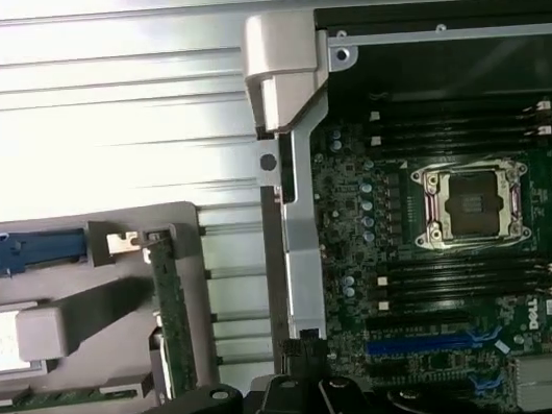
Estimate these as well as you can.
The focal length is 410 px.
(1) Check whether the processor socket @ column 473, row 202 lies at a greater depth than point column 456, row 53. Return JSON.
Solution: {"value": true}
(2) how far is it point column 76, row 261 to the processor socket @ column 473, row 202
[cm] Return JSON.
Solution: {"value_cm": 34}
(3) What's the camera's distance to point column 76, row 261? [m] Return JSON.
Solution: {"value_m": 0.33}
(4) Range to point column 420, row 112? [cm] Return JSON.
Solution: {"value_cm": 36}
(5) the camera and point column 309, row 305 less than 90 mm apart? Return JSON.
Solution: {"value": false}
